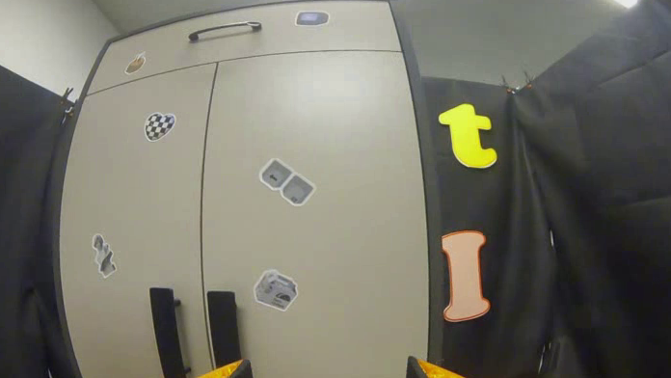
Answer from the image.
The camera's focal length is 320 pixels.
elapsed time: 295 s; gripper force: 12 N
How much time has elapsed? The elapsed time is 295 s.
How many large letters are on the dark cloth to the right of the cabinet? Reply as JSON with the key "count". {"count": 2}
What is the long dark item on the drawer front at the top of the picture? A drawer handle
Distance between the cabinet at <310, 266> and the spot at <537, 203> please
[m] distance from the cabinet at <310, 266> to the spot at <537, 203> is roughly 0.83 m
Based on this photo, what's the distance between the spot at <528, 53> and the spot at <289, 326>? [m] Measured point to point, the spot at <528, 53> and the spot at <289, 326> are 1.31 m apart.
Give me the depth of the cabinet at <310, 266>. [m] The cabinet at <310, 266> has a depth from the camera of 0.30 m.
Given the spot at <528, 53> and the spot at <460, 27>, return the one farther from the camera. Looking at the spot at <528, 53> and the spot at <460, 27>, the one further back is the spot at <460, 27>.
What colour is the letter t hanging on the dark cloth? The letter t is yellow.
